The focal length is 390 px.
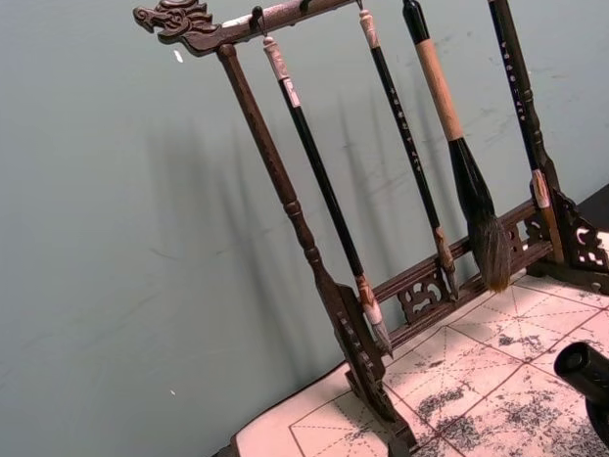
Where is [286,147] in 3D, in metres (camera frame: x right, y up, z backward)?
(-0.015, 0.069, -0.325)

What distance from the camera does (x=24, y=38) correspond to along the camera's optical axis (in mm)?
278

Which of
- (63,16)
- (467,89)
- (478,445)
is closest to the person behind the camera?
(478,445)

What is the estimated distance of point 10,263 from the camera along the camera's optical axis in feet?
0.96

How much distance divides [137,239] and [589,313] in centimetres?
33.0

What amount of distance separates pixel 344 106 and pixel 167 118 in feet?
0.50

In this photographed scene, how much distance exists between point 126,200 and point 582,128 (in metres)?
0.48

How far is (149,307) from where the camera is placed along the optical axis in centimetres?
31.8

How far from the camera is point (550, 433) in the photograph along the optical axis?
203mm

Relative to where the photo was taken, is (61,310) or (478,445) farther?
(61,310)

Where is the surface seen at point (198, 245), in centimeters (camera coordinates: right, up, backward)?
(-9.0, -1.4, -32.5)

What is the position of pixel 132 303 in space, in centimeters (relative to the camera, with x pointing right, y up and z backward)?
(-14.2, -6.2, -31.5)

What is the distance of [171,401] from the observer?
326 millimetres

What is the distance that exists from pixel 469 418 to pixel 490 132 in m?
0.28

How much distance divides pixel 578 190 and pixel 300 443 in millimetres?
407

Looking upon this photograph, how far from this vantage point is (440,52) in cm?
37.4

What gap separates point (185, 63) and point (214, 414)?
300 mm

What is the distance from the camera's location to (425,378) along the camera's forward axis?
254 millimetres

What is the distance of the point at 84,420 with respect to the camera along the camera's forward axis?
311 mm

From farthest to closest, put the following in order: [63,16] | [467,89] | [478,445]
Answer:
[467,89] → [63,16] → [478,445]

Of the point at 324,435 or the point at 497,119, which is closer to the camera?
the point at 324,435

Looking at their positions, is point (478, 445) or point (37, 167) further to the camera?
point (37, 167)

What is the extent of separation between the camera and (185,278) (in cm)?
32.4
